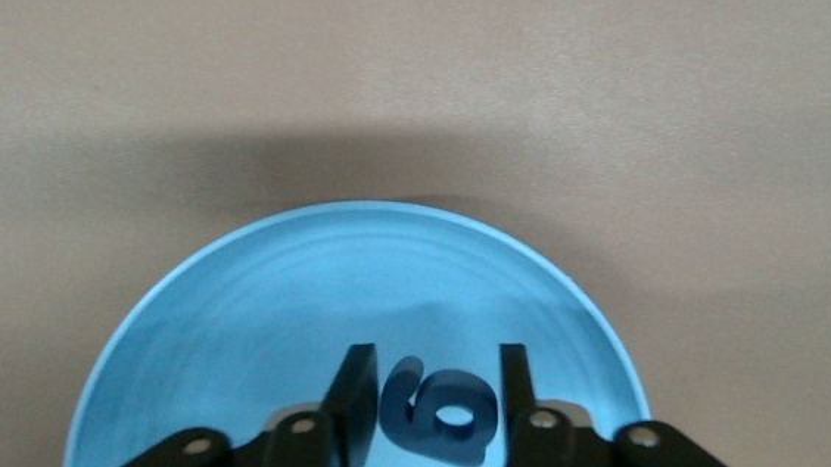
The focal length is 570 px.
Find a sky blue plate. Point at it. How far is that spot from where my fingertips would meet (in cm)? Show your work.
Where the fingertips would meet: at (437, 371), depth ≈ 16.4 cm
Sky blue plate: at (240, 338), depth ≈ 20.1 cm
Ahead = object depth − fingertip depth = 20.1 − 16.4 = 3.7 cm
Right of the fingertips ≈ -7.2 cm
Down from the fingertips ≈ 0.2 cm
Total distance = √(ahead² + right² + down²) = √(3.7² + (-7.2)² + 0.2²) = 8.1 cm
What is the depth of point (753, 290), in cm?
22.2
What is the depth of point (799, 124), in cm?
22.1
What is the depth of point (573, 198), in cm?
21.6
